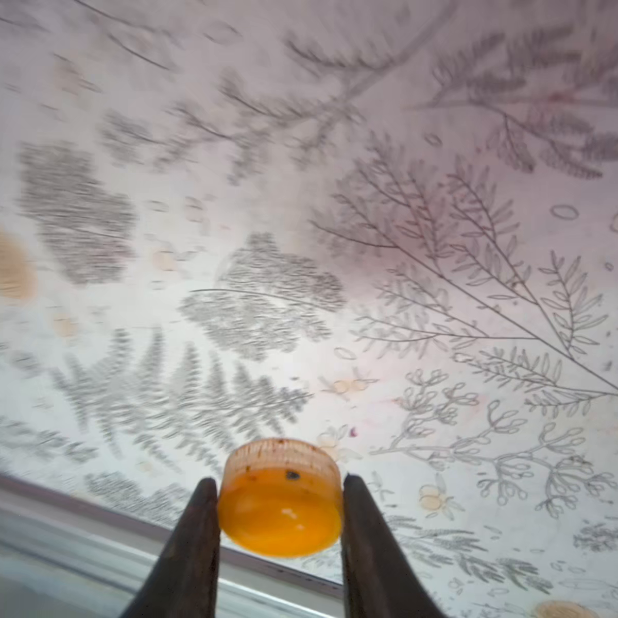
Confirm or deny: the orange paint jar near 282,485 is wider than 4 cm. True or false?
False

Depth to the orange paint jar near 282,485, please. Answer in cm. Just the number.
7.9

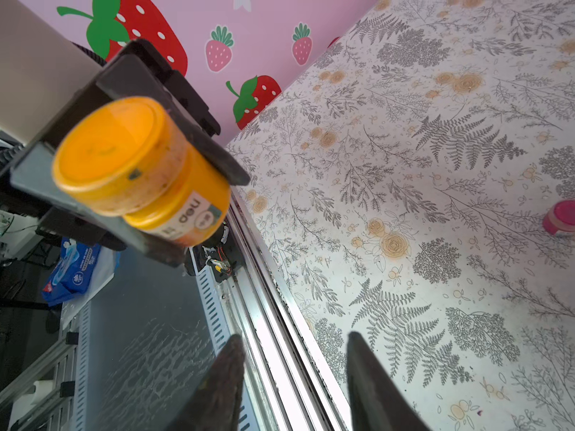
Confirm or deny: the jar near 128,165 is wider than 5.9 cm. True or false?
False

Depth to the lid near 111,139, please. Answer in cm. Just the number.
6.5

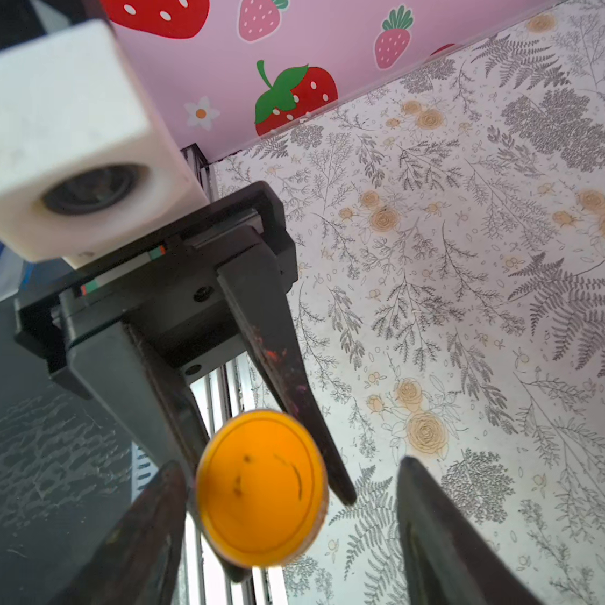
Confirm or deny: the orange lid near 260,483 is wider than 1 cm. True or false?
True

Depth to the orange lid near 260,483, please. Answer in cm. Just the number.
8.4

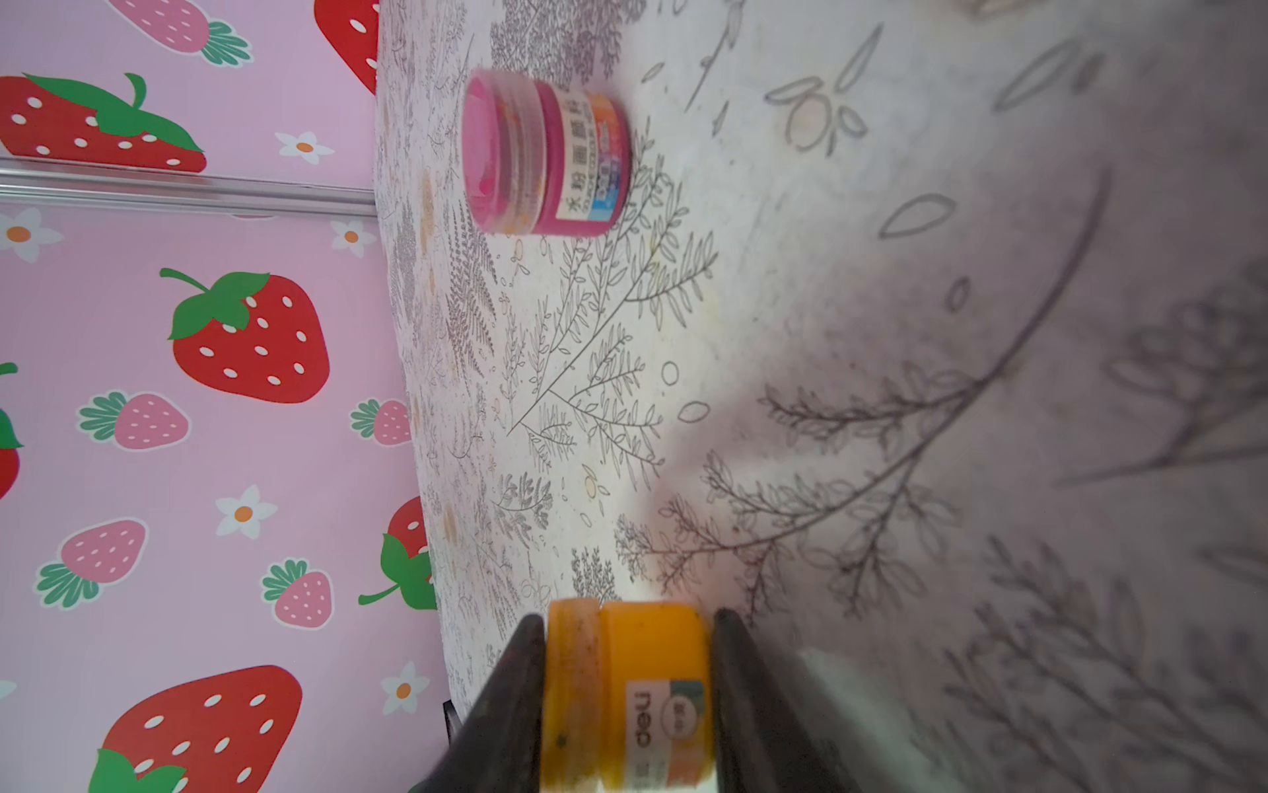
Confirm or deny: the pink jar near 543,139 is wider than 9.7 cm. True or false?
False

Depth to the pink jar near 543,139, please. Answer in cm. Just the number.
9.8

